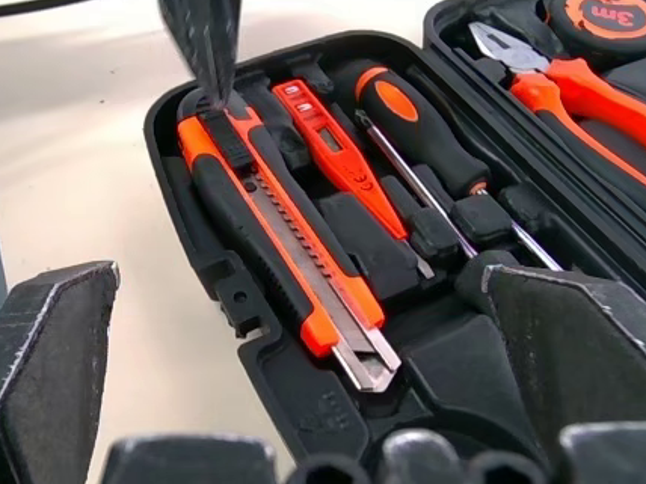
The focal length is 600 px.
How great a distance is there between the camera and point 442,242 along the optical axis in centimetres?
23.1

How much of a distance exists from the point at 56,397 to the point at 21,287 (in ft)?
0.052

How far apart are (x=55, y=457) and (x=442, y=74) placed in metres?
0.256

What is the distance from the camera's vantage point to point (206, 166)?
240mm

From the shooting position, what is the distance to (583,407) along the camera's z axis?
7.9cm

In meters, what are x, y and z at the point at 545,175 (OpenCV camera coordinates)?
(0.087, -0.026, 0.244)

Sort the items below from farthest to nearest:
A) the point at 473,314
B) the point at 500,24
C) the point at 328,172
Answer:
the point at 500,24
the point at 328,172
the point at 473,314

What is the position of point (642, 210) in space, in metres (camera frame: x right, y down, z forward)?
(0.117, -0.012, 0.233)

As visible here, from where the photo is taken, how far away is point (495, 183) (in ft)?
0.849

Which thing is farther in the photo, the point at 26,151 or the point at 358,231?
the point at 26,151

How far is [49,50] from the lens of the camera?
0.342m

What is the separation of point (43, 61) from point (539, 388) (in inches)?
13.32

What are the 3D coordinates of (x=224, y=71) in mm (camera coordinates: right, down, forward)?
(-42, -73, 254)

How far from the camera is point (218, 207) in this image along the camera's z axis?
0.758ft

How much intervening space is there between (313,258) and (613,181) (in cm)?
12.1

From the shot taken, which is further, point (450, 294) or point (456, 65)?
point (456, 65)

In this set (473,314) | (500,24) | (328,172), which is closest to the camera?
(473,314)

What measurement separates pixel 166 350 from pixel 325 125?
122mm

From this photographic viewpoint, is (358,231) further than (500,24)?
No

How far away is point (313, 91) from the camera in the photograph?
28.7 cm

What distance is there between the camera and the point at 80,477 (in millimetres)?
75

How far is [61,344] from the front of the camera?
0.070 metres

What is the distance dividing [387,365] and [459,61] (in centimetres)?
16.3
